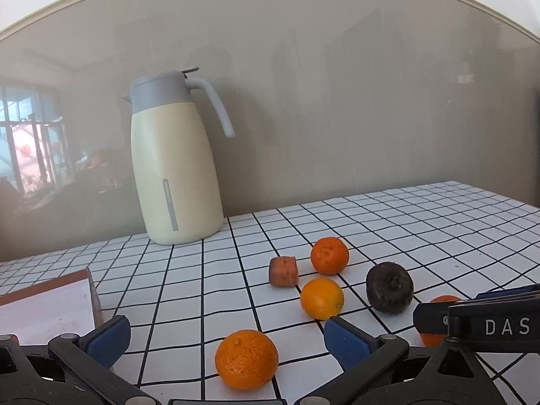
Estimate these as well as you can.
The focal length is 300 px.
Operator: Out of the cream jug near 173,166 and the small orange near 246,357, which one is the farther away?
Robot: cream jug
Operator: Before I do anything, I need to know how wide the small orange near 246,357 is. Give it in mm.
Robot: 38
